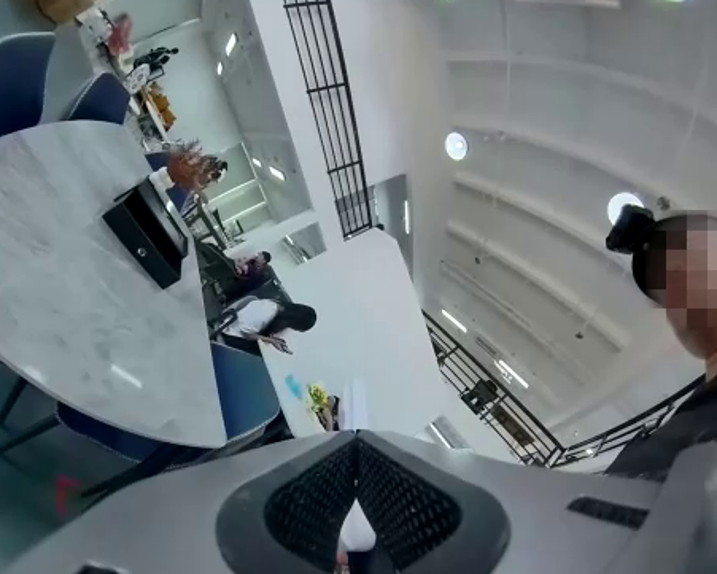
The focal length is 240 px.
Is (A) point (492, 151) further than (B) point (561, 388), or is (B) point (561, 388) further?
(B) point (561, 388)

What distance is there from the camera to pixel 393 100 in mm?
3984

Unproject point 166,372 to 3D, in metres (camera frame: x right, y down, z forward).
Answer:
(-0.356, 0.152, 0.353)

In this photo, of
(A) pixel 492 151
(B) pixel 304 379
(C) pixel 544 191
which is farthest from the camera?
(A) pixel 492 151

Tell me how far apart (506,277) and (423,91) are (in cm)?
458.9

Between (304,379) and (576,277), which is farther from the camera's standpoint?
(576,277)

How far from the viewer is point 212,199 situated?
5219mm

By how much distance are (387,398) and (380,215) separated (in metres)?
4.371

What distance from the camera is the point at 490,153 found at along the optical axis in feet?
14.287

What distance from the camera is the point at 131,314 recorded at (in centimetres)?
33.5

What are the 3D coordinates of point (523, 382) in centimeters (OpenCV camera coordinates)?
(459.5, 254.6, 557.8)

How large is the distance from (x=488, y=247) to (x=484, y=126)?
280.5 centimetres

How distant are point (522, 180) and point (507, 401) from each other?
438.4 centimetres

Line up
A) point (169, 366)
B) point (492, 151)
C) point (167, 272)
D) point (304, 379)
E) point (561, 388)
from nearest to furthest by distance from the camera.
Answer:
point (169, 366) → point (167, 272) → point (304, 379) → point (492, 151) → point (561, 388)

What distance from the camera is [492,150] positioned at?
4.290 meters

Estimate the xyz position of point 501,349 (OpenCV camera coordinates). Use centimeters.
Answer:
(430.1, 179.1, 645.2)

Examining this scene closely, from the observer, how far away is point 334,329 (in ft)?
11.256

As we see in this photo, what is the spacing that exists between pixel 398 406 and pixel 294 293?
232.0cm

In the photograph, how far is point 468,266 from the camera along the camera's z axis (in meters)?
6.535

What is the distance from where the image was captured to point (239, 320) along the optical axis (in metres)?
1.648

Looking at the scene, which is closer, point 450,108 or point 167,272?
point 167,272

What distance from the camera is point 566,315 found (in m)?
4.407

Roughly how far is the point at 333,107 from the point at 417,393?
4.782 metres
